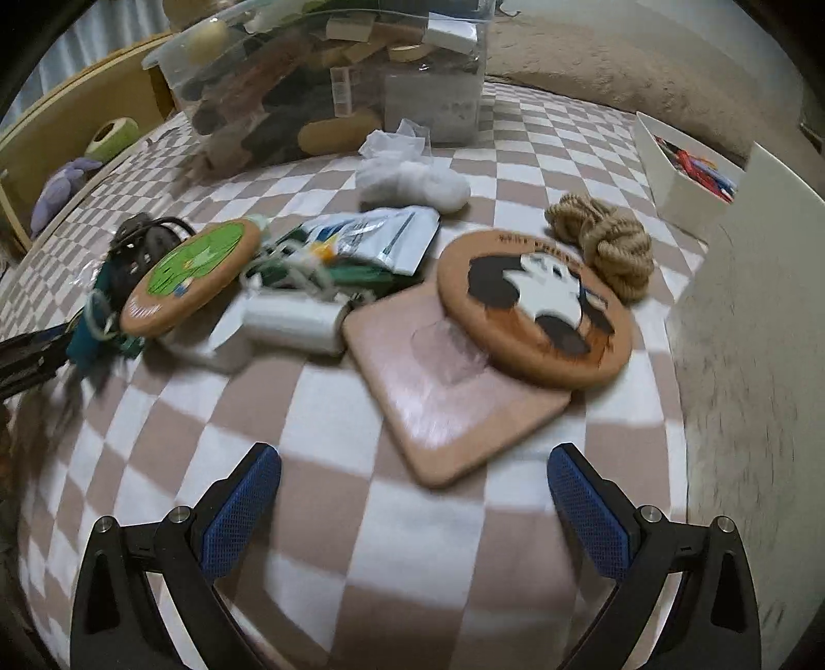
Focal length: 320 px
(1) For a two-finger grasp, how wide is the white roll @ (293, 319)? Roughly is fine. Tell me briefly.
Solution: Close to 2 centimetres.
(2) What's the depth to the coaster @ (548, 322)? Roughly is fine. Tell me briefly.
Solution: Depth: 11 centimetres.
